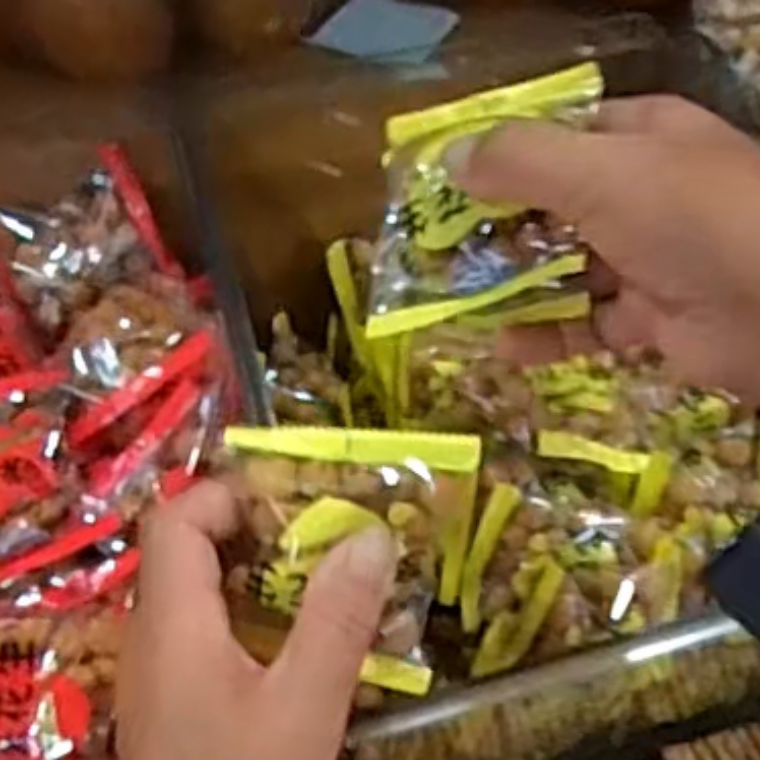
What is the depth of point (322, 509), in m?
0.355
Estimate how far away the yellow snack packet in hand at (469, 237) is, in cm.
37.7
